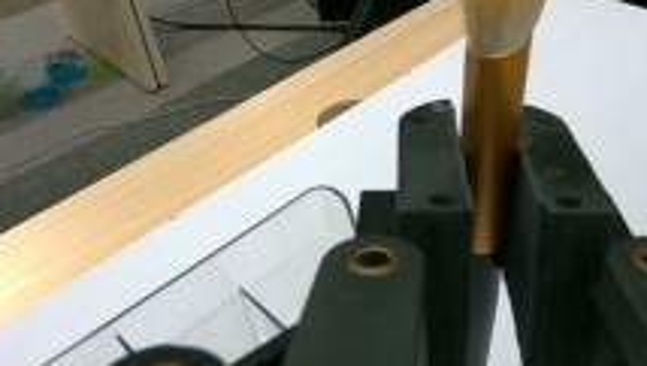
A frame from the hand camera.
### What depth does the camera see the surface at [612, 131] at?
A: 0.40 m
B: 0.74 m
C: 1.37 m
A

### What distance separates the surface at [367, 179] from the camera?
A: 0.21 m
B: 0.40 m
B

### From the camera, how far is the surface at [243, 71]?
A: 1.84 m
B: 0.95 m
A

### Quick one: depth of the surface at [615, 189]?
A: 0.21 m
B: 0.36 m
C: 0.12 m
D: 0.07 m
B

